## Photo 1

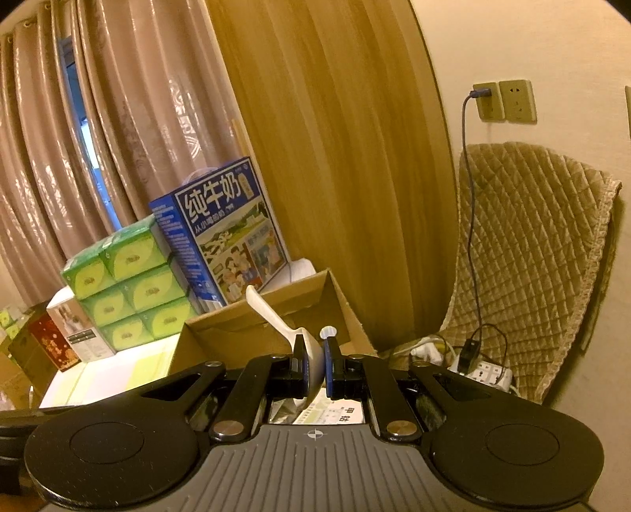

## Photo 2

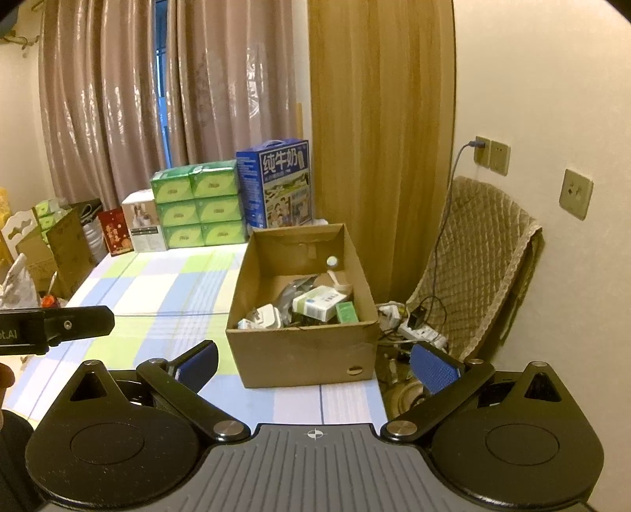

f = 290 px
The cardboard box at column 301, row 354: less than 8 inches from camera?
No
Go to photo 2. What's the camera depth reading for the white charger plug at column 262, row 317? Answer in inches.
19.4 inches
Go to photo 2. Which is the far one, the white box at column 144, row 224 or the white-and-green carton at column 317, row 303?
The white box
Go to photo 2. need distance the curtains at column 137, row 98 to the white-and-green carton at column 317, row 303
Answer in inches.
67.3 inches
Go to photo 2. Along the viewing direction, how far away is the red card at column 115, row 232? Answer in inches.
32.2 inches
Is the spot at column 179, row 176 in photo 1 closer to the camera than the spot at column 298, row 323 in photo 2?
No
